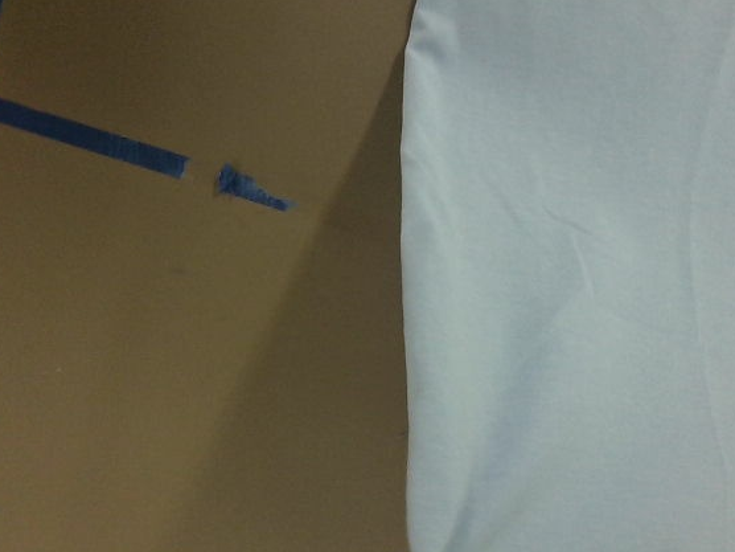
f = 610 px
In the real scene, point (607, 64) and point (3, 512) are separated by 0.34 meters, point to point.
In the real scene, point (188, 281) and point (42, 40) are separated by 0.12 meters, point to point.
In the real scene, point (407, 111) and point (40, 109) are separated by 0.16 meters, point to point.
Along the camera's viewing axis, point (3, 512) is 0.29 meters out.
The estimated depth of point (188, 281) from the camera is 0.28 meters.
